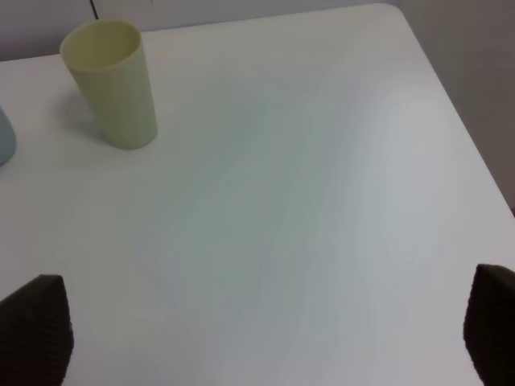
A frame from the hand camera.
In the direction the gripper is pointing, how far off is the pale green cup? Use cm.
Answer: 41.8 cm or so.
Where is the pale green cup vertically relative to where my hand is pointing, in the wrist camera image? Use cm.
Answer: Moving 1.0 cm up aligns it.
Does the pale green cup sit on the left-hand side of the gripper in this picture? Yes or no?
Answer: Yes.
